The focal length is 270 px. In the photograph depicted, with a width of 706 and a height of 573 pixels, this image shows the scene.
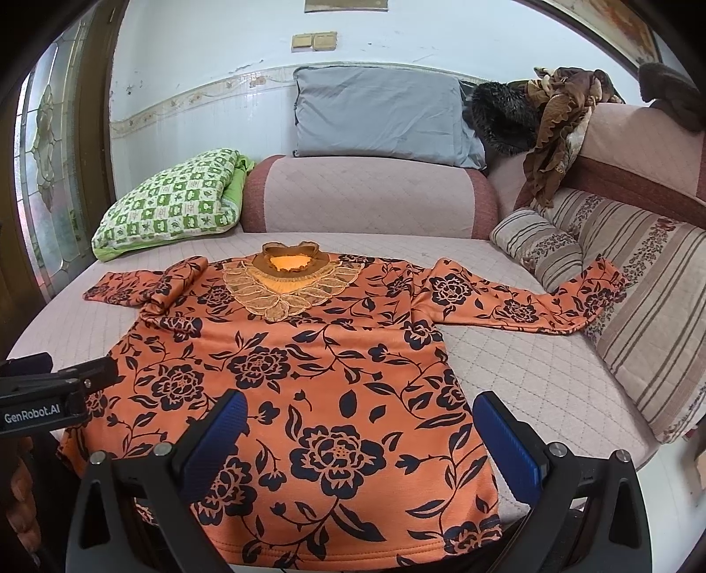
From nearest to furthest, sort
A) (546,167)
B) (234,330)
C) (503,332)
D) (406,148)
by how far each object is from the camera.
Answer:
(234,330) → (503,332) → (546,167) → (406,148)

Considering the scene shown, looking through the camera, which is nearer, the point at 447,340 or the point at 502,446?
the point at 502,446

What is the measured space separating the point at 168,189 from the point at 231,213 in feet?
0.745

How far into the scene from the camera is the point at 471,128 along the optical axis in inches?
29.75

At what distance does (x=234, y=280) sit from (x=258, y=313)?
0.414ft

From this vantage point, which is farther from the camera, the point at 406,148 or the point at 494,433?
the point at 406,148

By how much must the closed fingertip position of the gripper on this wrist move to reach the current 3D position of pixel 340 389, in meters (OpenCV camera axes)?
(-0.018, 0.047, 0.147)

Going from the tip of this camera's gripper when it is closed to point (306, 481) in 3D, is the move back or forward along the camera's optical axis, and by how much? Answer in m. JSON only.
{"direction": "forward", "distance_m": 0.063}

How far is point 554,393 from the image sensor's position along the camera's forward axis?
26.7 cm

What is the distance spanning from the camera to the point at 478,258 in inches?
23.78

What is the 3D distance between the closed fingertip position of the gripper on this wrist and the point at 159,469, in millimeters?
97

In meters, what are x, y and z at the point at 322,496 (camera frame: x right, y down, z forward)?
(-0.028, 0.153, 0.182)

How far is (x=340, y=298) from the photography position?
437 mm

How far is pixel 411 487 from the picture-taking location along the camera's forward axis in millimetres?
190

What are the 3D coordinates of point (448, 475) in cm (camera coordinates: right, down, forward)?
(8.1, 14.5, 19.6)

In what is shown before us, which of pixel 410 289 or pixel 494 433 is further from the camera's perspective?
pixel 410 289

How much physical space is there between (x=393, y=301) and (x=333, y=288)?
0.110 metres

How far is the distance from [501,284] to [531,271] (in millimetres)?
150

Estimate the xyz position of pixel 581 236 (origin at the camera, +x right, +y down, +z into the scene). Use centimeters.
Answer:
(53.9, -17.6, 46.6)

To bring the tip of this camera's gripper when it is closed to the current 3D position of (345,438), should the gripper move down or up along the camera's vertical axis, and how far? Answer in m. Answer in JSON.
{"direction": "down", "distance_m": 0.080}

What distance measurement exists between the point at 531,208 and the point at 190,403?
0.934 meters

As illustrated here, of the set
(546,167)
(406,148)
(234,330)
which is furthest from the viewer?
(406,148)

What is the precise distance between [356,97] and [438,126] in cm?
29.1

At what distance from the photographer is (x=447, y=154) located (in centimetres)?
75.1

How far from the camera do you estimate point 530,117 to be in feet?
1.926

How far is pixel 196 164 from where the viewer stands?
655mm

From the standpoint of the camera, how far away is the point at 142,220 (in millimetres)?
556
